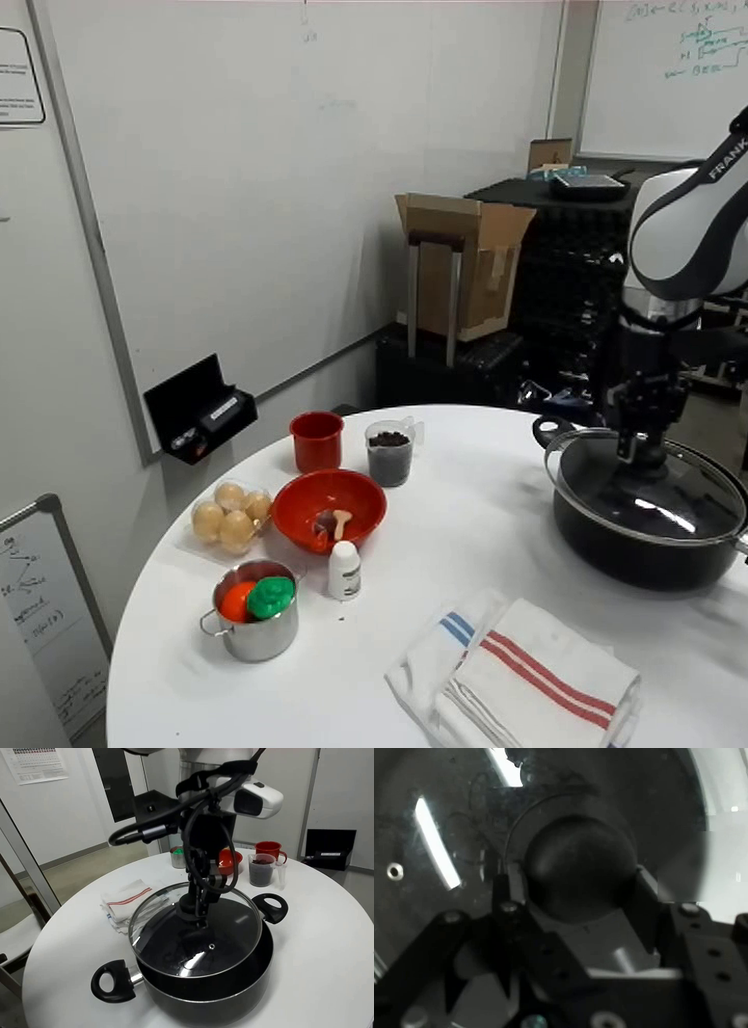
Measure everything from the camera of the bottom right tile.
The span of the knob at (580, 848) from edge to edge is 0.043 m.
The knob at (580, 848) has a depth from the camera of 0.156 m.
